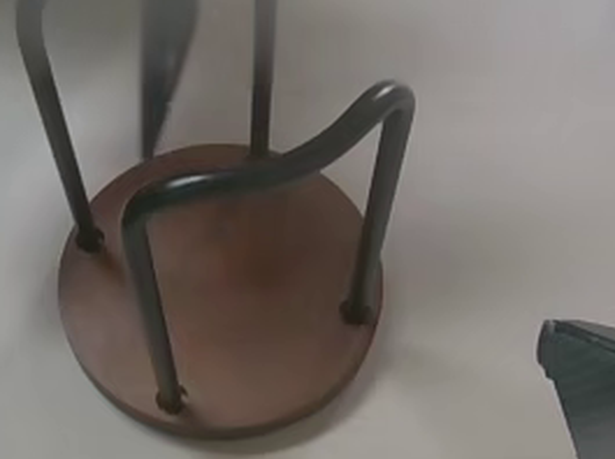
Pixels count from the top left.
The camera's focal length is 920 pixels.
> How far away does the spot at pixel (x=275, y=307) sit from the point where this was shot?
29.4 centimeters, roughly.
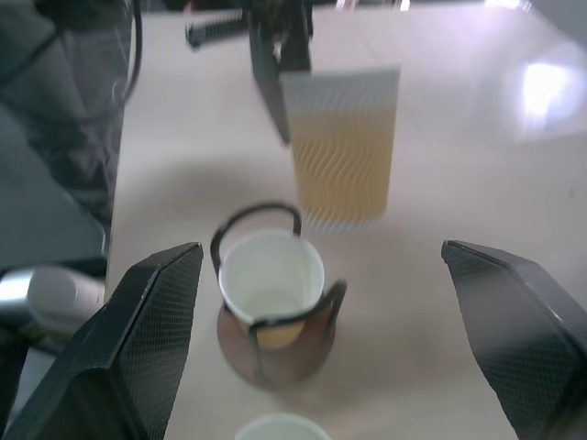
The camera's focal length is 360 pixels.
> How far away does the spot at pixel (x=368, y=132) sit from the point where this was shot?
19.6 centimeters, roughly.
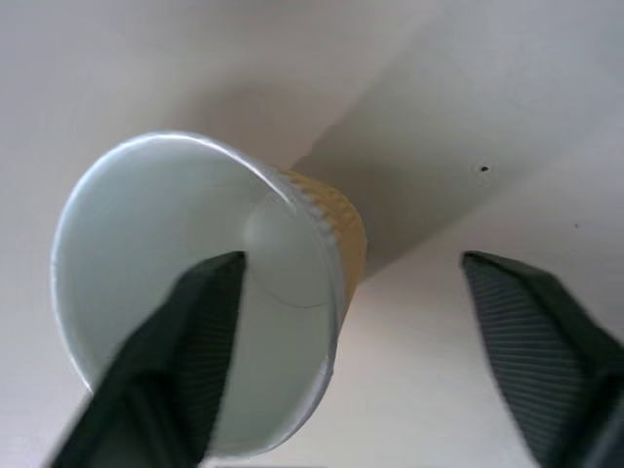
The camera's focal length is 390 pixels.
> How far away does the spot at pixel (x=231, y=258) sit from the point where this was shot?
9.6 centimeters, roughly.
